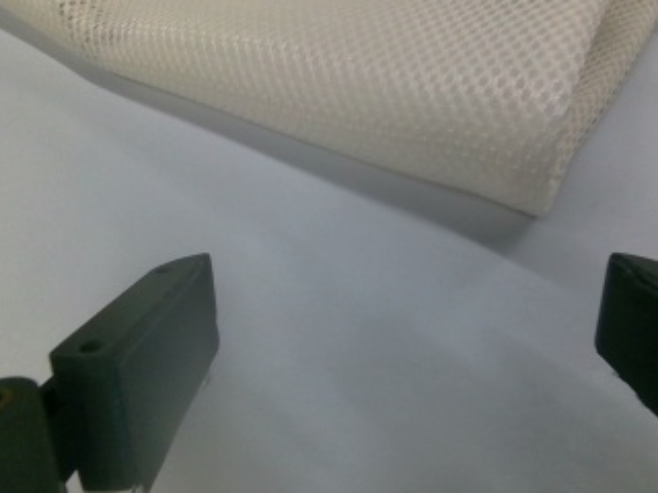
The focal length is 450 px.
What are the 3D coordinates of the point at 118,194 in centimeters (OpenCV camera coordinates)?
(-8.0, -2.0, 17.7)

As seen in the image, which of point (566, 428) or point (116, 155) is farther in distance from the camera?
point (116, 155)

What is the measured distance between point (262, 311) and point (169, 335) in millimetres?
66

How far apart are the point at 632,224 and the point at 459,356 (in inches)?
2.92

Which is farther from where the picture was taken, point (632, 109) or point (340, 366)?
point (632, 109)

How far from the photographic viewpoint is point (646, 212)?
14.0cm

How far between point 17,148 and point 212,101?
8.7cm

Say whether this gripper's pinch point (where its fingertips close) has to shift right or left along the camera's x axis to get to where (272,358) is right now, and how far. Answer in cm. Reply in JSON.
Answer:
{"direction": "left", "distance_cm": 3.5}

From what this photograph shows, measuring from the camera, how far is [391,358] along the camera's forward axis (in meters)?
0.130

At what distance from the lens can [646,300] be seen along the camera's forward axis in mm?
74

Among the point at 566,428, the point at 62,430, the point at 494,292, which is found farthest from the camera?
the point at 494,292

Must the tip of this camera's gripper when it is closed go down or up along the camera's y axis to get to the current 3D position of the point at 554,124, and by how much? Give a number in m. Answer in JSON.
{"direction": "up", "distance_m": 0.039}

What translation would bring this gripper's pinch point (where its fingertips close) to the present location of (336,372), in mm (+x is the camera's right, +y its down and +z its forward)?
(-16, 30, 19)

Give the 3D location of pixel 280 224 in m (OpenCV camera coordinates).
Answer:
(-0.017, -0.008, 0.159)

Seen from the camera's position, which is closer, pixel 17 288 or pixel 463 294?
pixel 463 294

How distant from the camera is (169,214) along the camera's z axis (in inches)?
6.62

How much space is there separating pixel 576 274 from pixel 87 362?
0.131 metres

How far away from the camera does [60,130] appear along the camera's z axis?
0.199 metres

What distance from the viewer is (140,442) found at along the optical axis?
0.224 feet

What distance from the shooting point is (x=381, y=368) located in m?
0.128

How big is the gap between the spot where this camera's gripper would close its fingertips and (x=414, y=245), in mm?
38

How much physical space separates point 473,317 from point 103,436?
3.97 inches

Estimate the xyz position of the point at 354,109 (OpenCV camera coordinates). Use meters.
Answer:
(0.009, -0.044, 0.144)

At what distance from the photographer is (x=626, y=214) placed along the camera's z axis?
0.141 meters

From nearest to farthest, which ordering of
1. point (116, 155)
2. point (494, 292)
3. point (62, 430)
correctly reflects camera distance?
1. point (62, 430)
2. point (494, 292)
3. point (116, 155)

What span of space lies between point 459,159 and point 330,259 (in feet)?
0.172

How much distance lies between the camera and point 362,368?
129mm
